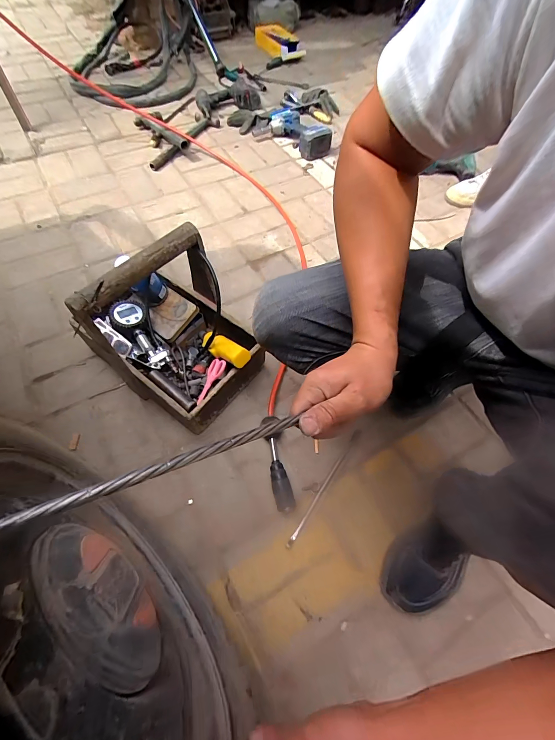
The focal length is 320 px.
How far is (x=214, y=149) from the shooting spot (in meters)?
1.170

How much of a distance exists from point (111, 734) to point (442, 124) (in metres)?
0.464

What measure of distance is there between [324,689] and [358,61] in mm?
2081

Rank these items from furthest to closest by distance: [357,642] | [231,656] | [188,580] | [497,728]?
[357,642]
[188,580]
[231,656]
[497,728]

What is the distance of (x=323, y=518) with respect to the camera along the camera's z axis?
1.922ft

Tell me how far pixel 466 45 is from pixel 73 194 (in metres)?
1.184

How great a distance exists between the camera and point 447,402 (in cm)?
72.3

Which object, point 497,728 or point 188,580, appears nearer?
point 497,728

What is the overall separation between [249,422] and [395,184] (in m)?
0.501

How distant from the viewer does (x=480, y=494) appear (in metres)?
0.315

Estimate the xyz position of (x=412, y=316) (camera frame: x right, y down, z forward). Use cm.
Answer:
(16.6, -6.5, 38.6)

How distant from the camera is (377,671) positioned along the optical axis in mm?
478

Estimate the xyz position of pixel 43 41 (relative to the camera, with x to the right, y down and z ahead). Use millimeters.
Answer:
(-1180, -1656, 1642)

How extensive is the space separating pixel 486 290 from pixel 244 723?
474 mm

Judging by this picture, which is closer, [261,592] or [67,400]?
[261,592]

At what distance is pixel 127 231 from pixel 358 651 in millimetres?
1094

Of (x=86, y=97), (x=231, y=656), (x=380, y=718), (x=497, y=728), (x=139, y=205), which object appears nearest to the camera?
(x=497, y=728)

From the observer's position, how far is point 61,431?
630 mm

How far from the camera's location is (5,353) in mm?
728

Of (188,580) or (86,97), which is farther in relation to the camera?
(86,97)

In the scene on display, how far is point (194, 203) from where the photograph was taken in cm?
101.9

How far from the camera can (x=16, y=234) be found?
89.9cm

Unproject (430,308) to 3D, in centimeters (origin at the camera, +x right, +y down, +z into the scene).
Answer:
(18.6, -7.4, 38.4)
